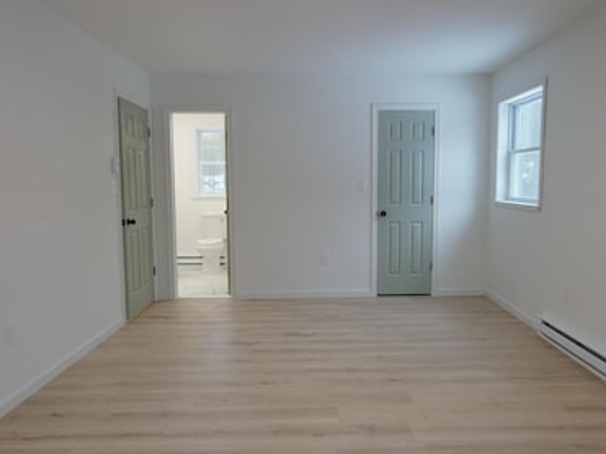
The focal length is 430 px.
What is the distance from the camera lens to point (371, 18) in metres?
3.01

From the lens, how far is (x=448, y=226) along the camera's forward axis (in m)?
4.79

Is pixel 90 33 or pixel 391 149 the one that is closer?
pixel 90 33

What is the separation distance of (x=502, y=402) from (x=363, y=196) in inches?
109

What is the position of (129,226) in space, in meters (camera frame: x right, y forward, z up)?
(-1.63, 4.17, 0.01)

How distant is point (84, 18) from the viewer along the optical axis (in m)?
3.12

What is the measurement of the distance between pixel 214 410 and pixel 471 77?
418cm

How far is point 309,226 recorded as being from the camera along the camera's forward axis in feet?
15.9

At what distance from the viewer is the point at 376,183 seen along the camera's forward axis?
477 centimetres

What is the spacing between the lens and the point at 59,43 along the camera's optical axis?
10.0 feet

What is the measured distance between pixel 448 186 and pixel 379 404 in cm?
297

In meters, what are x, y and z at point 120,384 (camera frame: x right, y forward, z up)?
(-1.18, 2.86, -1.03)

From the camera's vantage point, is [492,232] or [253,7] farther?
[492,232]

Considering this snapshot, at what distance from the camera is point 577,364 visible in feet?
9.56

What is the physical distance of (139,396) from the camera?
106 inches

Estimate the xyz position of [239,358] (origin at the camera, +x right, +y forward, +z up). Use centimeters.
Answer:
(-46, 323, -98)

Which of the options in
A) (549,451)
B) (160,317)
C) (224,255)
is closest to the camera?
(549,451)

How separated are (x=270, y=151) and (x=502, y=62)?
8.34 feet

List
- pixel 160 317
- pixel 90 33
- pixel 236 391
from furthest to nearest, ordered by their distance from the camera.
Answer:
1. pixel 160 317
2. pixel 90 33
3. pixel 236 391

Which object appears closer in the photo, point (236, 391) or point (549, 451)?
point (549, 451)

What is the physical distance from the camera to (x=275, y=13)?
116 inches

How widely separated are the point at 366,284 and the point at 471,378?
218 centimetres

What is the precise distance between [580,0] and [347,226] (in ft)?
9.52
